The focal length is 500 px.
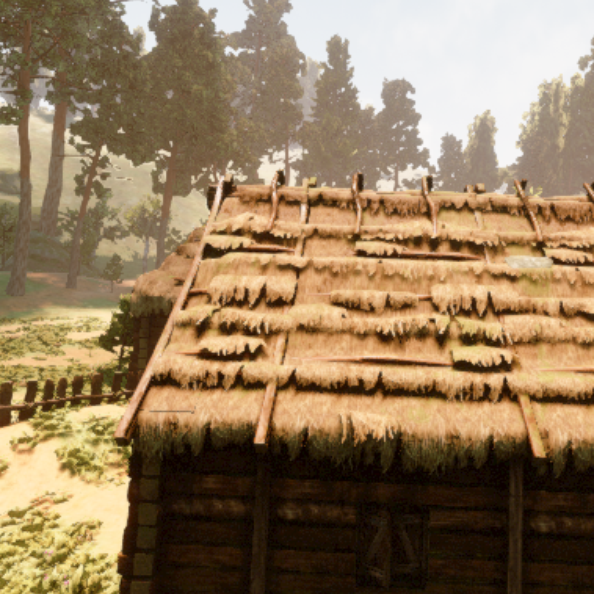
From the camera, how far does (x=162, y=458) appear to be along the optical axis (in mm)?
8439

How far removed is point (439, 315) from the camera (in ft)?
30.4

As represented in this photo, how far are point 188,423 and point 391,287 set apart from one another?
4.36 meters

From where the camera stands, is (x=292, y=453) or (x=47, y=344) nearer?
(x=292, y=453)

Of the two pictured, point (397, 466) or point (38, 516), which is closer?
point (397, 466)

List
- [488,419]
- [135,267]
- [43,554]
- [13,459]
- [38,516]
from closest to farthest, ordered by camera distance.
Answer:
[488,419]
[43,554]
[38,516]
[13,459]
[135,267]

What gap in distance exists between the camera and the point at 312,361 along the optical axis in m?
8.84

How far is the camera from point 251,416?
8.21 metres

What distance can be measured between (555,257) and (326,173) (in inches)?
2649

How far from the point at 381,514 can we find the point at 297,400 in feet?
7.32

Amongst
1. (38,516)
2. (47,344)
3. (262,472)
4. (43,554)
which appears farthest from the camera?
(47,344)

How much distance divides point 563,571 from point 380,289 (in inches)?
213

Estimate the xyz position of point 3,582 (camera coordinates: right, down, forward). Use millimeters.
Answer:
(-5039, 4887, 10306)

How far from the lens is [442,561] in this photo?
8.30m

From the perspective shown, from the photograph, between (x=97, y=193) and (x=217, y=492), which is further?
(x=97, y=193)

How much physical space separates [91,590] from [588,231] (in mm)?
11856

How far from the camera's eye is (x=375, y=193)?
11658 millimetres

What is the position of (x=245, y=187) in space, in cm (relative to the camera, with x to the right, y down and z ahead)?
(-120, -275, 1225)

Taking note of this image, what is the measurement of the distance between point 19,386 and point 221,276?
40.3 ft

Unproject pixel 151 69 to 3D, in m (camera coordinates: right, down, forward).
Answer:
(-14.07, -22.50, 48.60)

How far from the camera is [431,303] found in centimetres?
956

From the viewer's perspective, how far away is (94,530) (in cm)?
1207

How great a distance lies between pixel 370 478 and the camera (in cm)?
840
